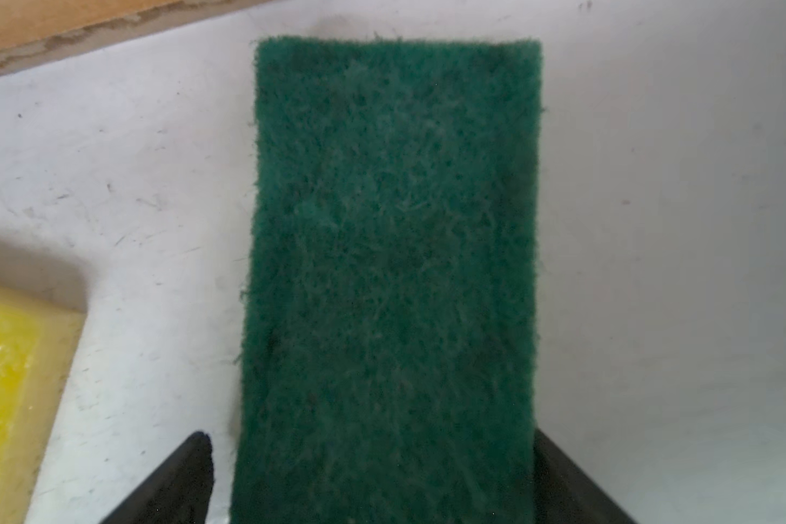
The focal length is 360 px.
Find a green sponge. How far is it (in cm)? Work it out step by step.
Position in the image: (384, 467)
Endpoints: (246, 301), (534, 306)
Span in the image = sqrt((534 - 246)**2 + (306 - 301)**2) = 288 px
Physical span ~ 6.9 cm
Depth = focal length * physical span / span in the image = 360 * 6.9 / 288 = 8.6 cm
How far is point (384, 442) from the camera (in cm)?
8.4
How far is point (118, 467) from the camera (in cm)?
10.8
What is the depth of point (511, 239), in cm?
8.6
